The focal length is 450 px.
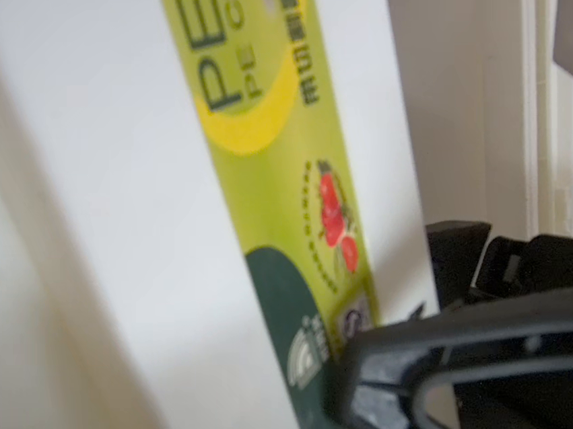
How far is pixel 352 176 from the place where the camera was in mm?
89

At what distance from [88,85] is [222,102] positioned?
0.02m

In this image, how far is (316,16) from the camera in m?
0.08

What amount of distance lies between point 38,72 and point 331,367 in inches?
2.35

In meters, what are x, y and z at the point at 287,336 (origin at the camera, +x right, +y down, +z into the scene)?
(0.000, 0.017, 0.066)

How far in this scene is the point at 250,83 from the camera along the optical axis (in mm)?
69

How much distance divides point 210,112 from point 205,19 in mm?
11

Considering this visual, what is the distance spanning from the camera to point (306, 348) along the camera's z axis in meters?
0.07

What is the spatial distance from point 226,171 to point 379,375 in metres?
0.04

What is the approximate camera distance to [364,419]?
0.08 metres

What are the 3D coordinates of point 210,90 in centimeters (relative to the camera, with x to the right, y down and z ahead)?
(-1.1, -1.5, 6.3)

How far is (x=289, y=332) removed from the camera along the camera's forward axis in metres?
0.07

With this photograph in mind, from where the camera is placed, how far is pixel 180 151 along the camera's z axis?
59 millimetres

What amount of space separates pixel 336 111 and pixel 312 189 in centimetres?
1.6

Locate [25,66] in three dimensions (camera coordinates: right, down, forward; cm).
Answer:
(-2.8, -1.5, 4.7)

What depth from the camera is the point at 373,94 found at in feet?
0.32

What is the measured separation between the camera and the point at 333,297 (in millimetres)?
75

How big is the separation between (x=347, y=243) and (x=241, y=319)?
0.03 m
